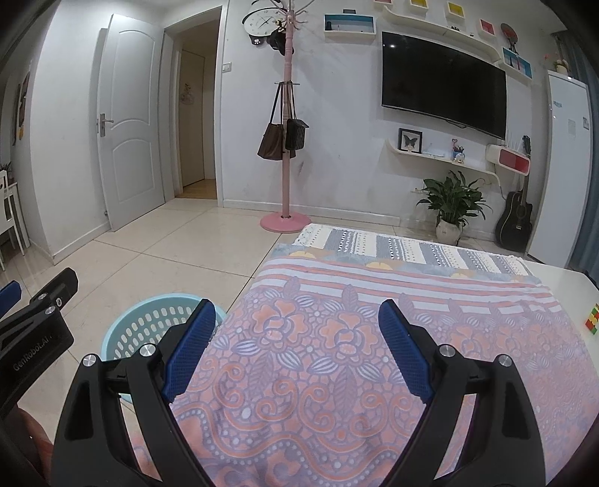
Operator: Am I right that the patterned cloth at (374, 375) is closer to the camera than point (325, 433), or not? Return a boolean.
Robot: False
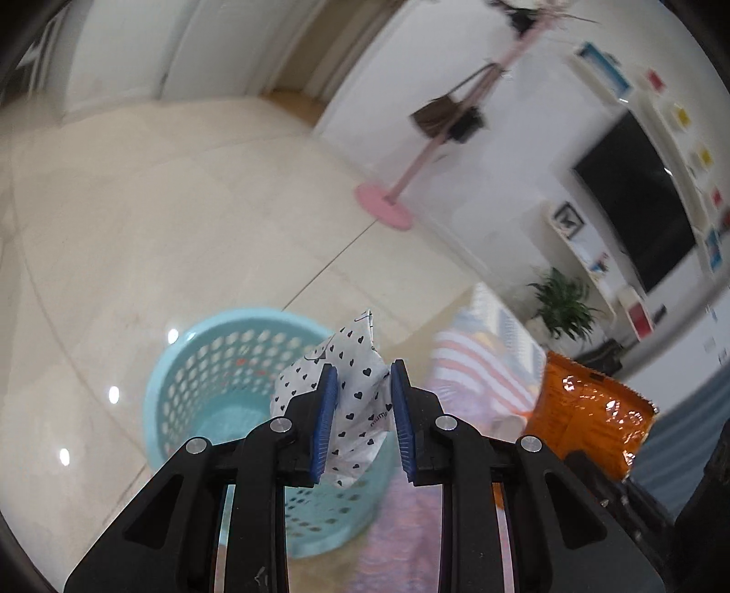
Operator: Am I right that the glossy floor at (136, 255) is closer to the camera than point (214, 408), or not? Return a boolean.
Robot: False
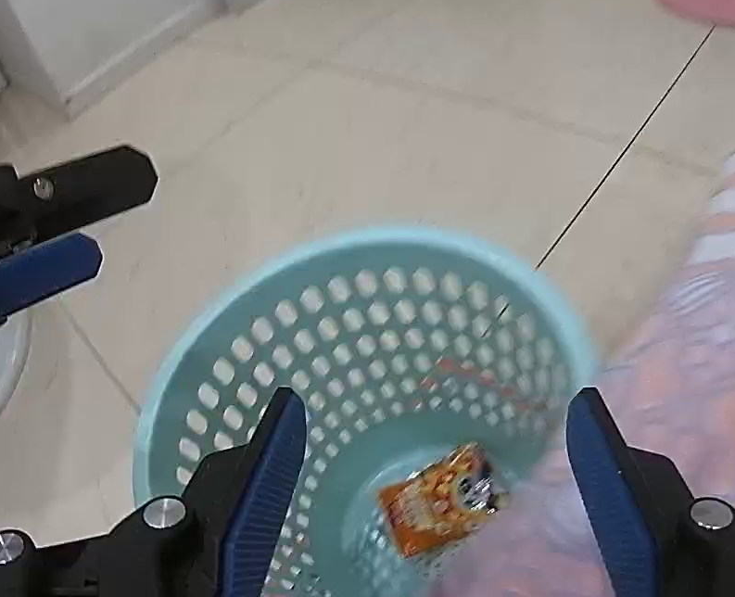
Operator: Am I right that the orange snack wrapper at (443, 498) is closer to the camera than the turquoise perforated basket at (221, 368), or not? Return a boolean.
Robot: False
